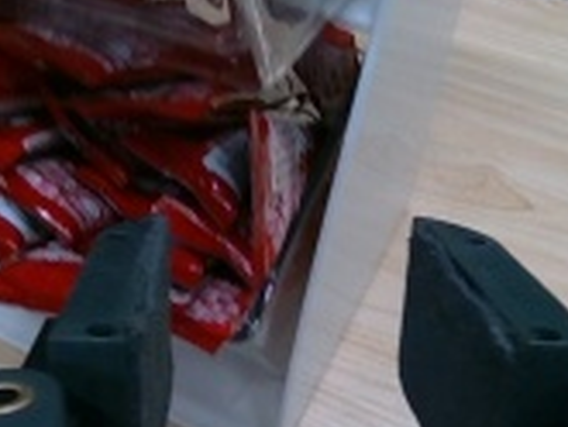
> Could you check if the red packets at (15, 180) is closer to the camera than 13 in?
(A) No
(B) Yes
B
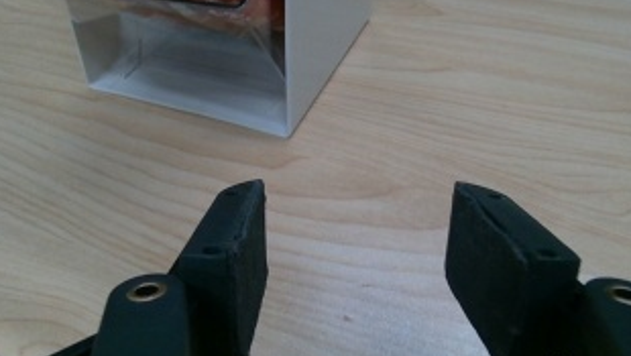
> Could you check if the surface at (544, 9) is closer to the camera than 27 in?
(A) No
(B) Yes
B
